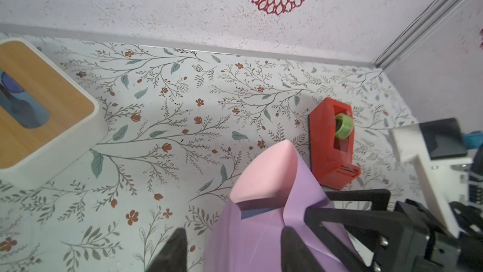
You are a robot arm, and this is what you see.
Query: Moving forward 20 cm along where it's aimed, does the hand stay short of the gift box at [255, 213]?
Result: No.
Query: In the left-right direction, how far is the gift box at [255, 213] from the fingers?
Result: 1.5 cm to the right.
